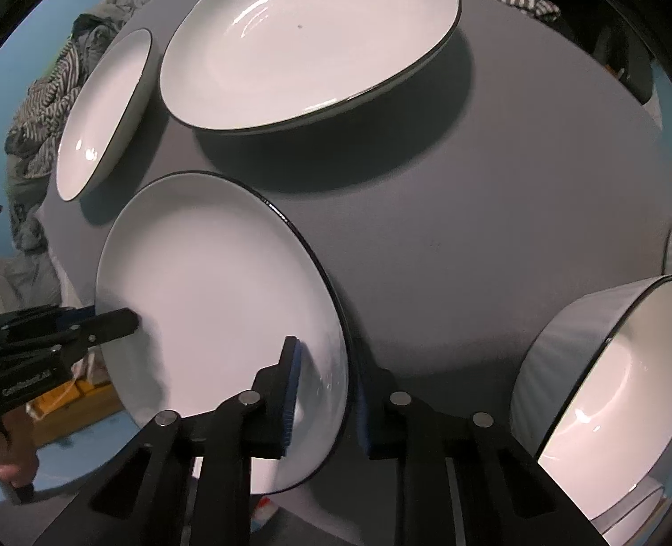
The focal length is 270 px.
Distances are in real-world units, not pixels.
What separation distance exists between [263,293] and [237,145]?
70 millimetres

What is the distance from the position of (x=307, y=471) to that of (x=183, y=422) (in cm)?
5.4

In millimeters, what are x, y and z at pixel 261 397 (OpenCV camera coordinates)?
(-22, 37, 74)

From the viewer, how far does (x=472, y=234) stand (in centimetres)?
9.3

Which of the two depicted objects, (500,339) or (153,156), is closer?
(500,339)

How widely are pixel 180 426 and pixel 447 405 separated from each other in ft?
0.319

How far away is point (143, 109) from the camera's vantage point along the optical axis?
11.7 centimetres

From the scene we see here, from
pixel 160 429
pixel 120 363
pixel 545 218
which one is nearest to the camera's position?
pixel 160 429

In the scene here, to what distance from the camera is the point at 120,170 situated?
0.423 feet

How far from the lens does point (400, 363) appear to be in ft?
0.323

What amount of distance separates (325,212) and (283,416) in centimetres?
7.4

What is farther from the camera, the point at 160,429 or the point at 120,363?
the point at 120,363

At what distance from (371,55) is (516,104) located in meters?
0.069

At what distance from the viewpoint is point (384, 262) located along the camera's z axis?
0.100 meters

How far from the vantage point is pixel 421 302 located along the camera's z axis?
9.7 centimetres

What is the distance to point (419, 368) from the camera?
3.82 inches

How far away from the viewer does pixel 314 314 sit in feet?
0.328

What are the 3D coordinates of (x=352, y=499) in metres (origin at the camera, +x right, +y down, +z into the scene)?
(0.009, 0.112, 0.101)

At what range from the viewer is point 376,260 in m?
0.100

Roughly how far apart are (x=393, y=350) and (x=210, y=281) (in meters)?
0.082

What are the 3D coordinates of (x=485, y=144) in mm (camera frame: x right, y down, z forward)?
(62, -53, 91)

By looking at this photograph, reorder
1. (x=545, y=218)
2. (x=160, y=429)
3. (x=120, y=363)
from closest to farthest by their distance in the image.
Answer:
(x=160, y=429) → (x=545, y=218) → (x=120, y=363)
